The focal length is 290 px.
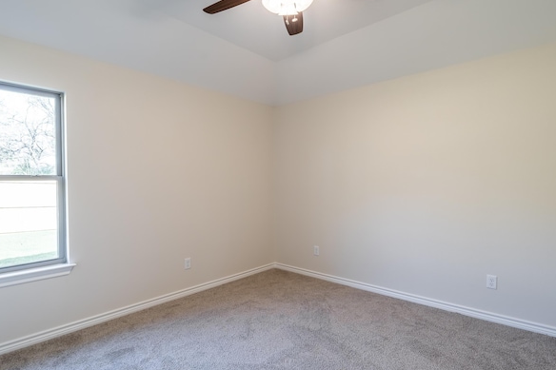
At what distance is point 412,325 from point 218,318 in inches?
68.4

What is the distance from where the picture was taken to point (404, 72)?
9.96 ft

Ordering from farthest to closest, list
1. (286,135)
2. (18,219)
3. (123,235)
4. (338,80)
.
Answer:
(286,135) > (338,80) > (123,235) > (18,219)

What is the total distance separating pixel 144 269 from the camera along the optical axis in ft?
9.67

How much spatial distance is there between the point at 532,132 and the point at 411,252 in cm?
150

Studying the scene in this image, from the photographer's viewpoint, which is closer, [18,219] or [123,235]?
[18,219]

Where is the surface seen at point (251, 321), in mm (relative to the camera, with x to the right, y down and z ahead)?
(-235, 1239, 2639)

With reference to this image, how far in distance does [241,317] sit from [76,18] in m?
2.80

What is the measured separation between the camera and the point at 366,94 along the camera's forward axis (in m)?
3.39

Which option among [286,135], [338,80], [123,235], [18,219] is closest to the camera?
[18,219]

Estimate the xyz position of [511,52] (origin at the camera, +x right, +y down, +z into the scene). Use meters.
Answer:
(2.00, -1.13, 2.50)

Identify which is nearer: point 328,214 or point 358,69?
point 358,69

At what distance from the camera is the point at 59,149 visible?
2.51m

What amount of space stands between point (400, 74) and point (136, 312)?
11.7 ft

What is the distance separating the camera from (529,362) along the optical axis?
78.2 inches

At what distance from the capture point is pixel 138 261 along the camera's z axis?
291 cm

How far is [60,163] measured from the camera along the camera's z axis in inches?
98.9

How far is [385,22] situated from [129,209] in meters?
2.91

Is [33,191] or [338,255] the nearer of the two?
[33,191]

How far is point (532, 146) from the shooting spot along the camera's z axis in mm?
2413

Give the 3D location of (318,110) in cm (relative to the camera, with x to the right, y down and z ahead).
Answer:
(53, -97, 384)

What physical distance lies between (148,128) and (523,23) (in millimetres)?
3322

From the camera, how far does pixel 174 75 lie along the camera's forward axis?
3095mm
